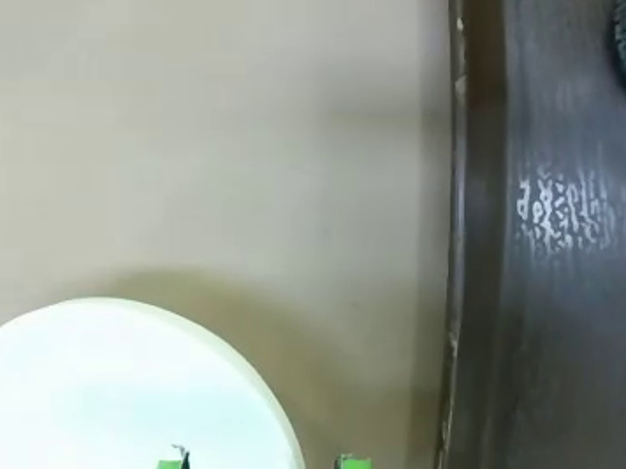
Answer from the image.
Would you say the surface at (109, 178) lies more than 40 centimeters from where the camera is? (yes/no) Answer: No
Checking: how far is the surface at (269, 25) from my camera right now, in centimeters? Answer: 18.8 centimeters
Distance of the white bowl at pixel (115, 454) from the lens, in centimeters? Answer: 16.0 centimeters
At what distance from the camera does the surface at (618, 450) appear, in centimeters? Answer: 18.5 centimeters
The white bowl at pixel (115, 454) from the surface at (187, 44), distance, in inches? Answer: 4.9 inches
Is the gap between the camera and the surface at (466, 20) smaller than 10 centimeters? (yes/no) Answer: No
